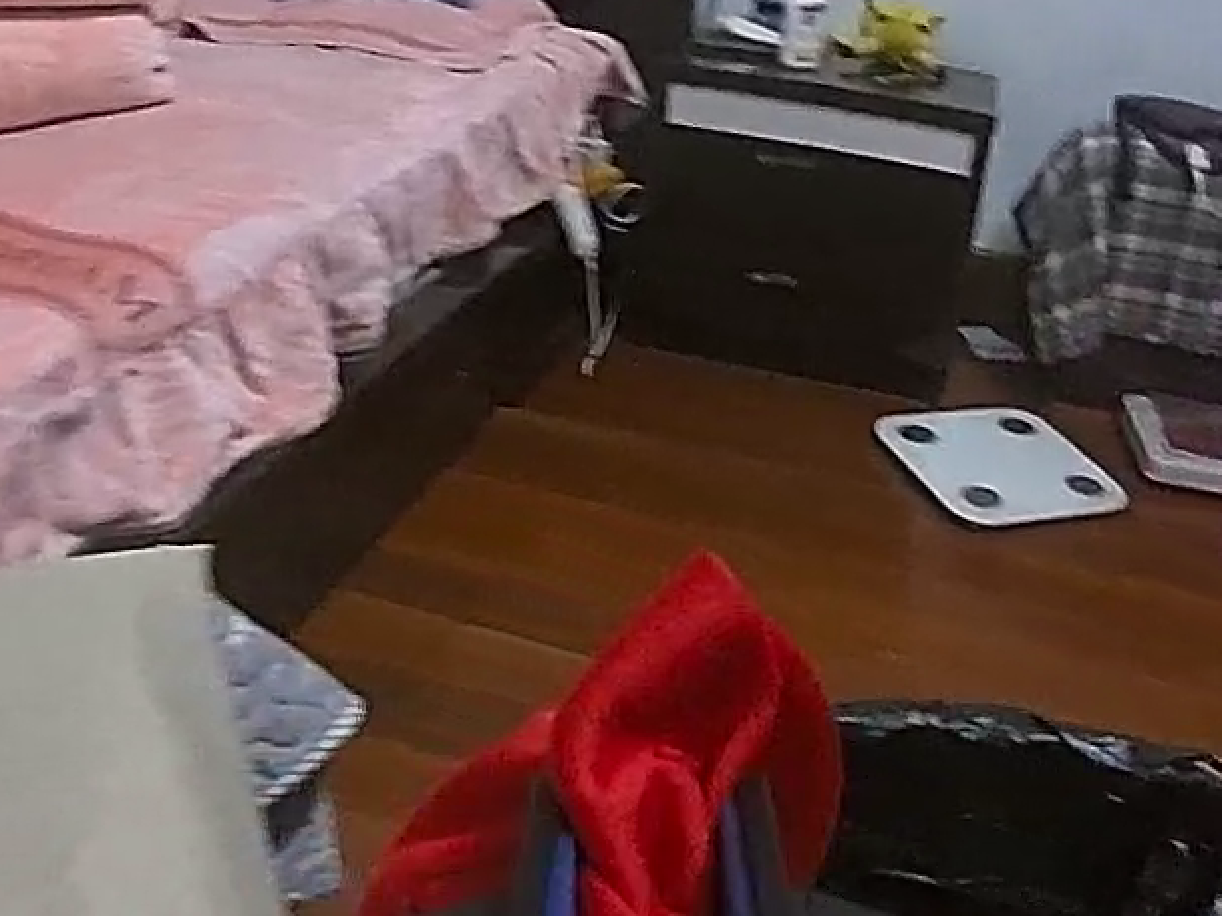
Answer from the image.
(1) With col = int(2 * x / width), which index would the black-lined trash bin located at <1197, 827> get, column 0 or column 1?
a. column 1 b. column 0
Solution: a
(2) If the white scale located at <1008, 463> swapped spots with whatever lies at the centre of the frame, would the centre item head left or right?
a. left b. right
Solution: b
